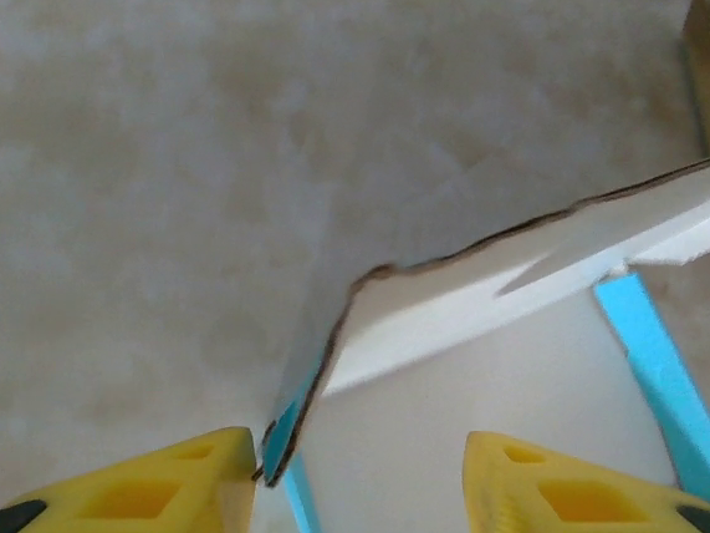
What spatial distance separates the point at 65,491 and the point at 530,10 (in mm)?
366

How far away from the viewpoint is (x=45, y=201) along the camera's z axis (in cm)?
21.6

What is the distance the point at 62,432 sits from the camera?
19.4 cm

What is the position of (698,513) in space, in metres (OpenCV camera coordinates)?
(0.044, 0.032, 0.061)

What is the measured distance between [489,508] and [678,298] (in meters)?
0.282

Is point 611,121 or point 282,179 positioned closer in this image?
point 282,179

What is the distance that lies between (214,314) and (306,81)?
0.136 m

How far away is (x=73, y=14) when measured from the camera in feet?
0.797

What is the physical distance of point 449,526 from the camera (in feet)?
0.732

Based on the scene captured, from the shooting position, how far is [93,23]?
0.801ft

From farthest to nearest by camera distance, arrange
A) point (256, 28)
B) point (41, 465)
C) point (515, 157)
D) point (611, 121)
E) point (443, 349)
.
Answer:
1. point (611, 121)
2. point (515, 157)
3. point (256, 28)
4. point (443, 349)
5. point (41, 465)

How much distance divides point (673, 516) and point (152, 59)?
27.1 centimetres

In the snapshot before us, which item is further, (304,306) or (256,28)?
(256,28)

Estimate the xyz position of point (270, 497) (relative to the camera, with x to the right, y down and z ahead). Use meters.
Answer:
(-0.036, 0.099, 0.207)

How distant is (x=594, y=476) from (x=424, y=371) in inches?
6.72

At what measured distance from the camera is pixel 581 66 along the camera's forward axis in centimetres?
32.6

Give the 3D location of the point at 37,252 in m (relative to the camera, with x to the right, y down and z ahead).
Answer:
(-0.137, -0.006, 0.209)

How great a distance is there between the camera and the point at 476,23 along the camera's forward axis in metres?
0.312

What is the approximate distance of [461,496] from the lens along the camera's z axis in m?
0.228

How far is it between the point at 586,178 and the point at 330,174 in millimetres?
162

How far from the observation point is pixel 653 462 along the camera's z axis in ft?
0.853

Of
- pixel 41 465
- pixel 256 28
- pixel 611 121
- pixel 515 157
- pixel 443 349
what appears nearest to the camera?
pixel 41 465

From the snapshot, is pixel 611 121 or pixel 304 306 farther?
pixel 611 121
